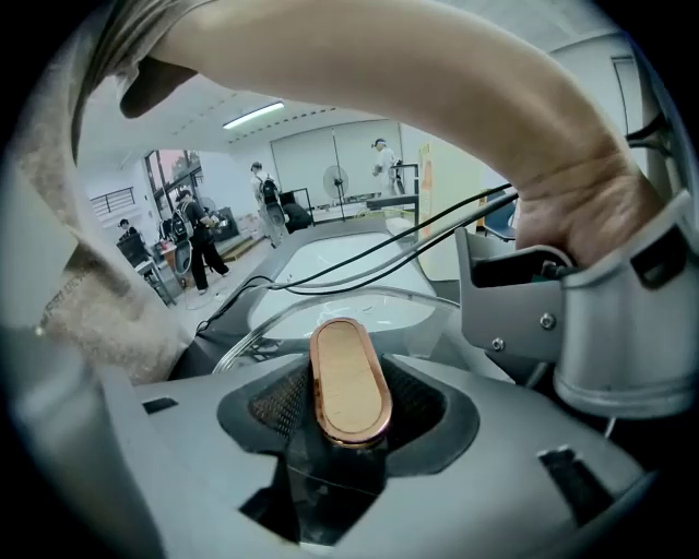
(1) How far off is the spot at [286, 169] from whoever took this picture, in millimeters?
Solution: Maybe 4013 mm.
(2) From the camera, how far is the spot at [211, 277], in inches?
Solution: Looks like 103.5 in.
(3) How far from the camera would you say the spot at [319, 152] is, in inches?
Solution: Estimated at 148.8 in.
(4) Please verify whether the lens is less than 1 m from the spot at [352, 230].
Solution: yes
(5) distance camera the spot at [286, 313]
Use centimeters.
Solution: It's about 21.7 cm away.
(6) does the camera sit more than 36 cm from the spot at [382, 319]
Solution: no
